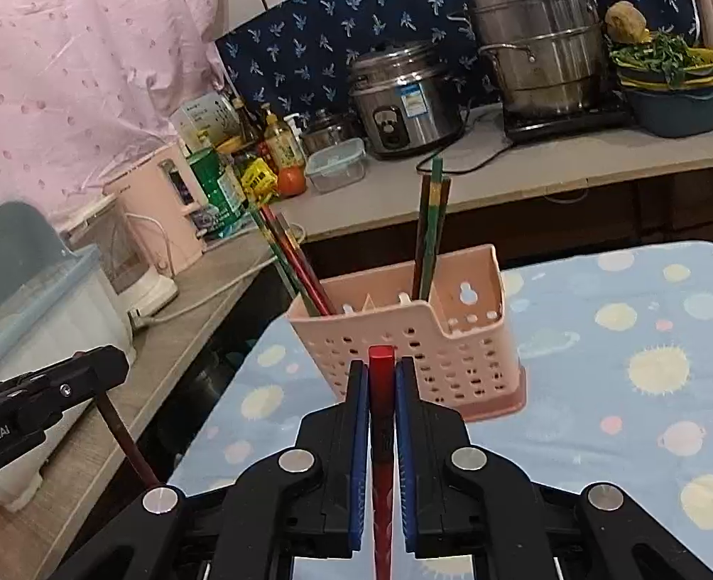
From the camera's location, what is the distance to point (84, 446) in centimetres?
48.1

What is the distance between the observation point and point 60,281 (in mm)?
487

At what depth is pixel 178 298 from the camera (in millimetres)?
764

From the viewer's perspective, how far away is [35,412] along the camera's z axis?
0.12m

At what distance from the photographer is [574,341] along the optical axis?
16.58 inches

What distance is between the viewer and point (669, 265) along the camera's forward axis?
0.44 m

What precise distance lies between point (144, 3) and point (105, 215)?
0.72 metres

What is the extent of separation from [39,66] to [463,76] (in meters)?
1.13

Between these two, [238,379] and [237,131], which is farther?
[237,131]

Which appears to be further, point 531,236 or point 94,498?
point 531,236

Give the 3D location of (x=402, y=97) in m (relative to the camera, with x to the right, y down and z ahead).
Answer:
(0.102, -0.441, 0.943)

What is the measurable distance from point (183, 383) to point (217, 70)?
106.1 centimetres

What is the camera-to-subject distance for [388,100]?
3.132 ft

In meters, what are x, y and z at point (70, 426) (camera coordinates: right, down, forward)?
(-0.401, 0.194, 0.500)

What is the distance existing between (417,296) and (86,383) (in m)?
0.28

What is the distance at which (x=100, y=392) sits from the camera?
0.564 feet

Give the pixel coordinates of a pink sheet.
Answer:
(5, 23)

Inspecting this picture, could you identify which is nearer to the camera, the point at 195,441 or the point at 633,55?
the point at 195,441
